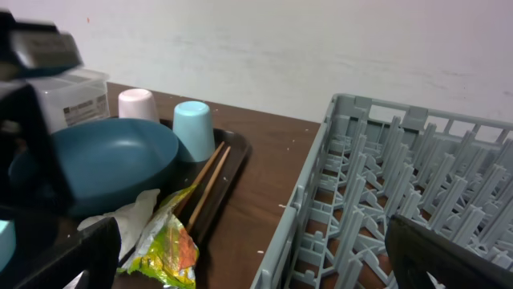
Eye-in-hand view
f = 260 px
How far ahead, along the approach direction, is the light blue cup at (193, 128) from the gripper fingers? 307 mm.
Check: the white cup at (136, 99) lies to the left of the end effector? Yep.
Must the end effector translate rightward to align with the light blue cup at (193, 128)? Nope.
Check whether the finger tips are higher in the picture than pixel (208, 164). Nope.
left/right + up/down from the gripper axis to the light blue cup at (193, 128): 97 mm to the left, then 77 mm down.
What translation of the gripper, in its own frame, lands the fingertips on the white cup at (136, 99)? 202 mm to the left, then 44 mm down, then 357 mm forward.
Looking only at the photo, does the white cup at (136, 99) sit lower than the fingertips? Nope.
